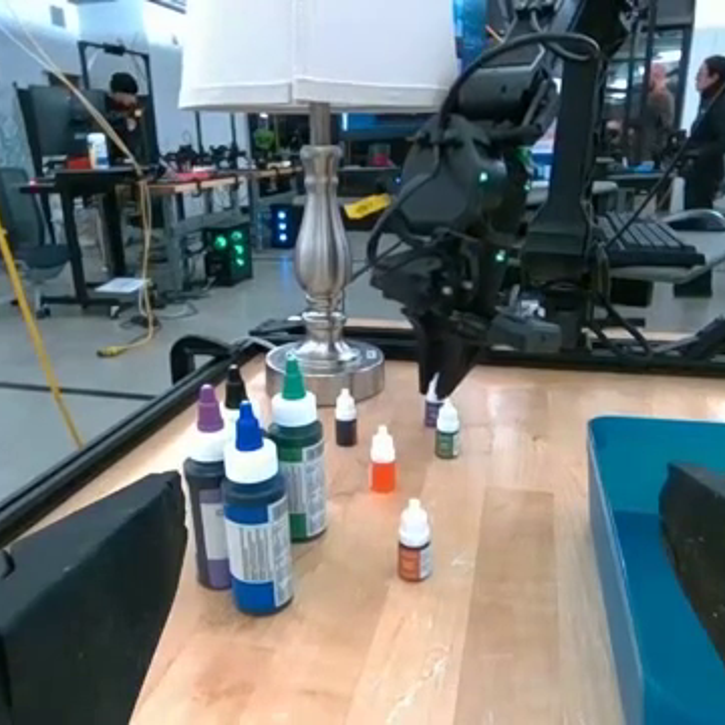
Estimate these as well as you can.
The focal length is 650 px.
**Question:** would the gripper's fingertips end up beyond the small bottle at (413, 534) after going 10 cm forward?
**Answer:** no

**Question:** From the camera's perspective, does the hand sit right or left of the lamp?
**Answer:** right

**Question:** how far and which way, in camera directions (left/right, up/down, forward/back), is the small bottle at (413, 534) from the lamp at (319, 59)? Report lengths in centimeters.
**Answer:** right 6.1 cm / down 32.2 cm / back 9.2 cm

